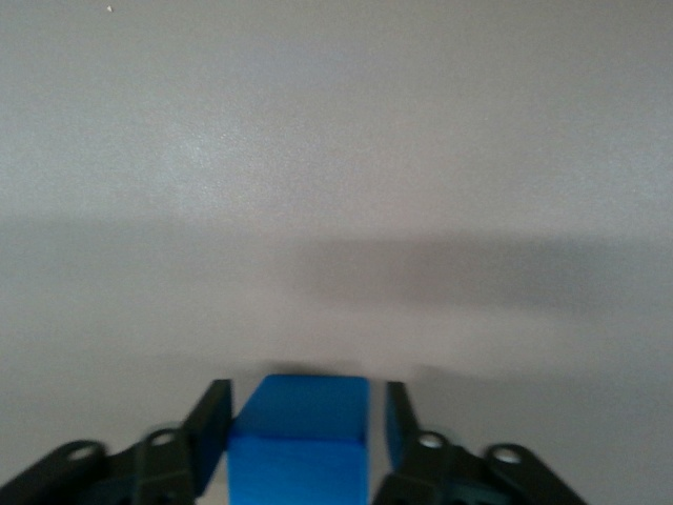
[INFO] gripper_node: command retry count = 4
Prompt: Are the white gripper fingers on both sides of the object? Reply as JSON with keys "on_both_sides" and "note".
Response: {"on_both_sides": true, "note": "The gripper fingers are black, not white."}

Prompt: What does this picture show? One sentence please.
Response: A close view of a black two-finger gripper around a blue block, over a smooth gray surface.

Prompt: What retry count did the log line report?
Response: 4 retries

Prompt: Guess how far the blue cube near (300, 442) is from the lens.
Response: around 13 cm

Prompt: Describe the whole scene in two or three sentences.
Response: A blue block sits between two black gripper fingers at the bottom of the frame. The rest of the view is a plain gray surface with soft shadows and a faint sheen.

